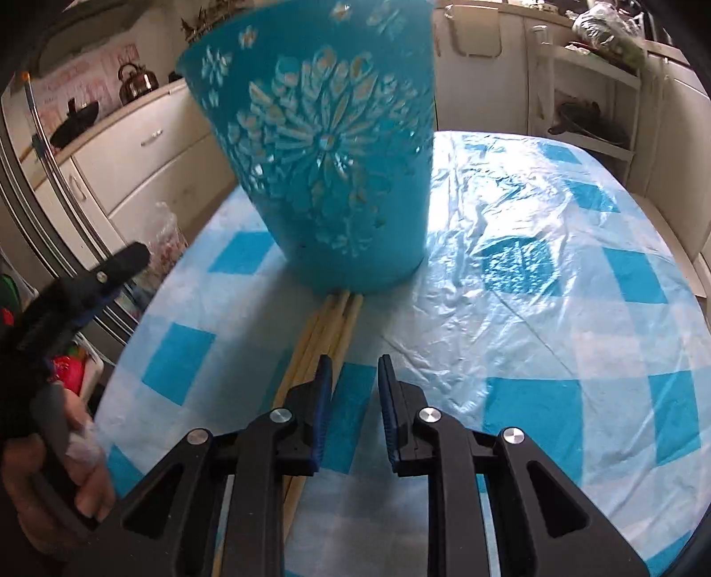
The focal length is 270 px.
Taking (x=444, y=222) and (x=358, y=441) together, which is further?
(x=444, y=222)

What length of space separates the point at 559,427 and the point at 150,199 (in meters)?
1.392

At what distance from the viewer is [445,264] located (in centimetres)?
17.3

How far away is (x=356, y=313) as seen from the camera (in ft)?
0.522

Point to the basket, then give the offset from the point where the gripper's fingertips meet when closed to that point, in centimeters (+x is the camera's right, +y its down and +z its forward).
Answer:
[320, 147], offset (-1.5, -9.4, -3.6)

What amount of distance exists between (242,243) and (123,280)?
13.4 cm

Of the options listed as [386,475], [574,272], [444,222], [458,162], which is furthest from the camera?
[458,162]

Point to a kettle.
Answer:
[138,82]

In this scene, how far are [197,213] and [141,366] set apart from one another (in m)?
1.318

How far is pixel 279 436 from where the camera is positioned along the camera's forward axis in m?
0.072

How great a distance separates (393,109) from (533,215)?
0.169 metres

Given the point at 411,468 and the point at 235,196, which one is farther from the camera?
the point at 235,196

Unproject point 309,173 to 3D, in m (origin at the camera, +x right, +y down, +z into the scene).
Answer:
(-0.019, -0.051, 0.103)

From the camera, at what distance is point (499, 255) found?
0.554 feet

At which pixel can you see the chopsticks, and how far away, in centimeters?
(329, 329), 15.2 centimeters

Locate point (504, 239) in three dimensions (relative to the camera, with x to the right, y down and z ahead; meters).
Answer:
(0.108, -0.042, 0.177)

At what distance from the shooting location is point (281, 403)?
12.9 cm

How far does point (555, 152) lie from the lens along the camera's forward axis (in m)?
0.261

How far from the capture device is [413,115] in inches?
3.73

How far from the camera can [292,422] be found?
7.6 centimetres
